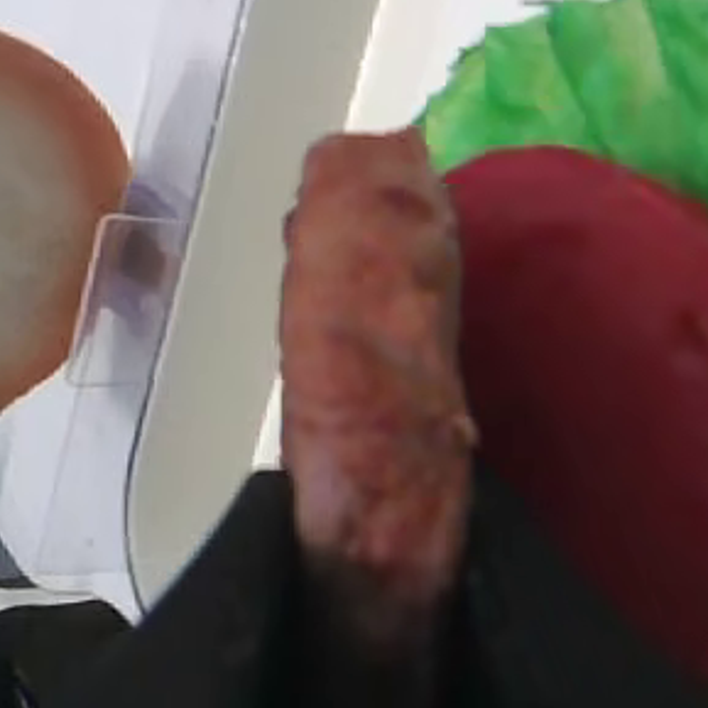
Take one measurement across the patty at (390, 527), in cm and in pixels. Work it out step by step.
Physical span ≈ 1.4 cm
Endpoints: (294, 529), (465, 527)
Span in pixels = √((465 - 294)² + (529 - 527)²) = 171 px
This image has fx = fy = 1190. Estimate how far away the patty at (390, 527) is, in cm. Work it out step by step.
Depth = focal length × physical span / span in pixels = 1190 × 1.4 / 171 = 9.7 cm
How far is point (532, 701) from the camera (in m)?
0.076
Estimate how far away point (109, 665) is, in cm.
8.2
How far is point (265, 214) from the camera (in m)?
0.241
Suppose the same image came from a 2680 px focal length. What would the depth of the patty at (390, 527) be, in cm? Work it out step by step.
Depth = focal length × physical span / span in pixels = 2680 × 1.4 / 171 = 21.9 cm
